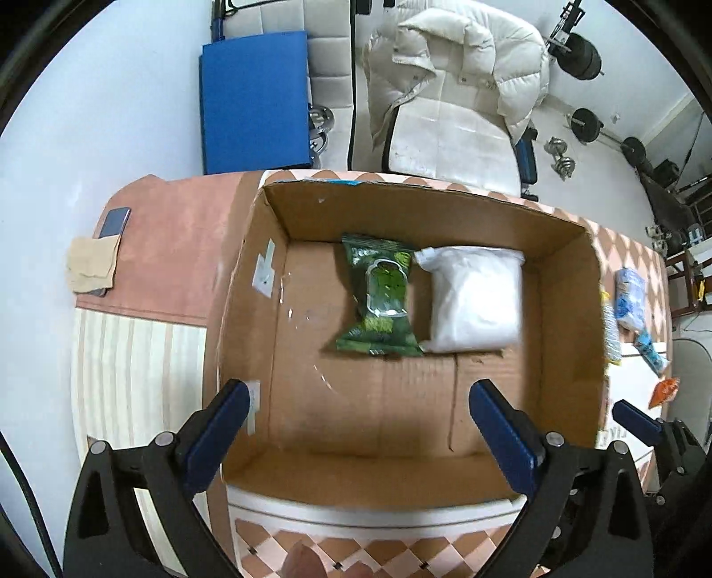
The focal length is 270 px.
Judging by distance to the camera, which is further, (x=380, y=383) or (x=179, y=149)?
(x=179, y=149)

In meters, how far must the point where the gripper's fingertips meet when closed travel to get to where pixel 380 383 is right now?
0.151

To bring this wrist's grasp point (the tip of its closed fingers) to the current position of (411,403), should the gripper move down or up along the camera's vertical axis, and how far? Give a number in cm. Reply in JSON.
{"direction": "down", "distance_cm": 7.4}

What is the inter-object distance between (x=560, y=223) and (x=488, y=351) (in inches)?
6.33

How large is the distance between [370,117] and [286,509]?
1111mm

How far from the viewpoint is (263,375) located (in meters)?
0.248

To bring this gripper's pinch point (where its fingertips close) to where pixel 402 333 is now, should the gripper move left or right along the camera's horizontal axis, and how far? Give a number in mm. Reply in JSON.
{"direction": "right", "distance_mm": 40}

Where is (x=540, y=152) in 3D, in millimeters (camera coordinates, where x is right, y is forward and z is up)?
(1109, 1202, 904)

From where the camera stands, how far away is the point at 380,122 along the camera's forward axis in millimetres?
815

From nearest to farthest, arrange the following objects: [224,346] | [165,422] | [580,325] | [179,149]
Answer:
[224,346], [580,325], [165,422], [179,149]

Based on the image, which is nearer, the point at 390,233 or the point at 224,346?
the point at 224,346

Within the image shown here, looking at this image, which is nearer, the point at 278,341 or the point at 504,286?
the point at 504,286

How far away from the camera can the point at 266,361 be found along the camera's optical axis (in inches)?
10.06

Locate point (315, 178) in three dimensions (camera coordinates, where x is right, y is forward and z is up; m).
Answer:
(-0.035, 0.201, 0.098)

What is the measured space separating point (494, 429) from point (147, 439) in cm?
41.0

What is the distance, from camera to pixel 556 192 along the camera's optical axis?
3.754 feet

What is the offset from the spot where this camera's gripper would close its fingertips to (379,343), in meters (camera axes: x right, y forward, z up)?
(0.019, 0.113, -0.004)

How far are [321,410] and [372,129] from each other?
967 mm

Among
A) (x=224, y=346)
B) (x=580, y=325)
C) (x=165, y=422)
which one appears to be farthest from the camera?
(x=165, y=422)

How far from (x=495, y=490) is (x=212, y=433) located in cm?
21.8

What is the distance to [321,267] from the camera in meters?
0.293

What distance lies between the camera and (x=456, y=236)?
0.263 m

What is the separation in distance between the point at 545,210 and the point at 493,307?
0.110m

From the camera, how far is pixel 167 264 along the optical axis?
11.86 inches

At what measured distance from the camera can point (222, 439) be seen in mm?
79

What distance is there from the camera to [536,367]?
27.2 centimetres

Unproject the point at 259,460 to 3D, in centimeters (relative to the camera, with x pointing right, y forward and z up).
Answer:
(-9.4, 21.2, -15.1)
